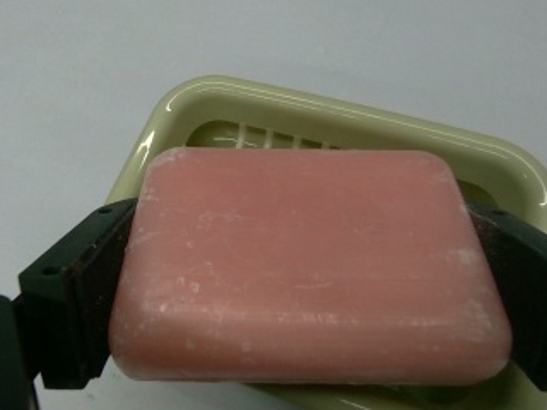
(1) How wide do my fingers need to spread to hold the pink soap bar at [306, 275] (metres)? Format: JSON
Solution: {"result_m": 0.048}
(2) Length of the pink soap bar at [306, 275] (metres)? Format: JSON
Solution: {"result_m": 0.070}
